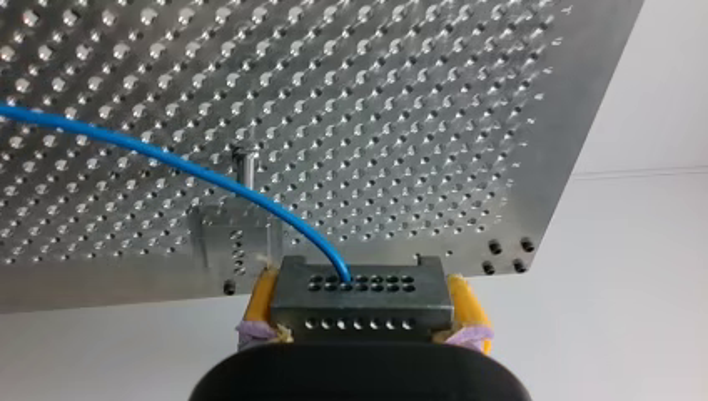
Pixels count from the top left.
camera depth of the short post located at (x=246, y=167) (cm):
34.6
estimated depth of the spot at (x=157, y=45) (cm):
29.3
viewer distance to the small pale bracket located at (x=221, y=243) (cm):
39.2
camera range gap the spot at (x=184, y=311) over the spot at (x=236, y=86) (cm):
13.2
